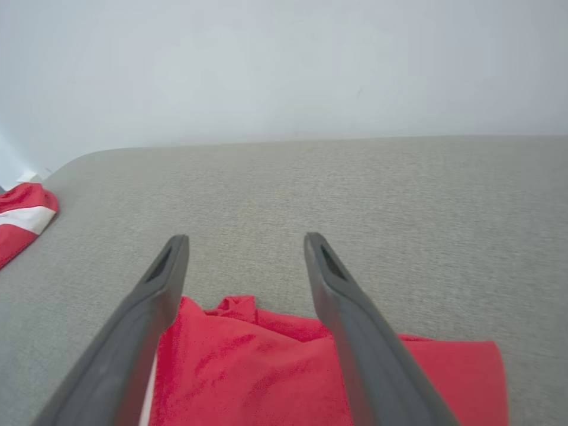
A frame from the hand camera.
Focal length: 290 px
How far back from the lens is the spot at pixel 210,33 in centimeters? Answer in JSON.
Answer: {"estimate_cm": 50}
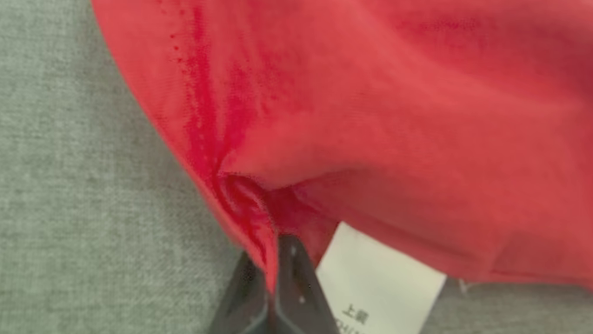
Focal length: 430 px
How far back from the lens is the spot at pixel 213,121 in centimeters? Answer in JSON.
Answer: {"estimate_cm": 10}
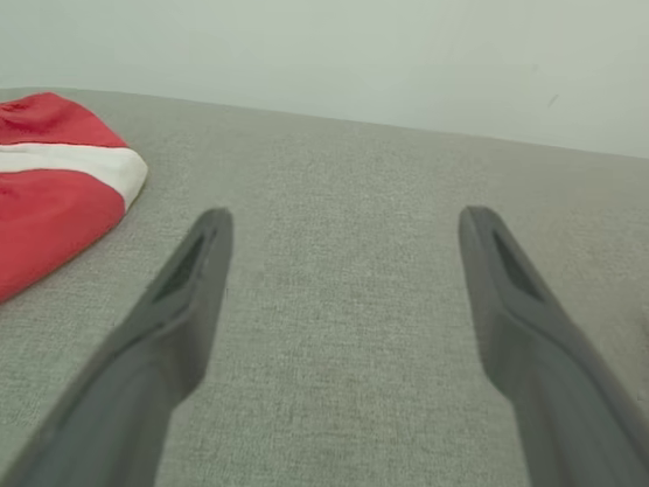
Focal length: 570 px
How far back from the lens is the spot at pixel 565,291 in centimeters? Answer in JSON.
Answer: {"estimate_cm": 30}
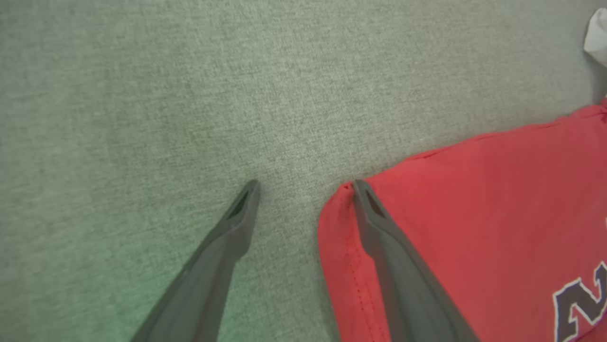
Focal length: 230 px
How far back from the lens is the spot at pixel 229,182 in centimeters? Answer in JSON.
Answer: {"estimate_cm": 9}
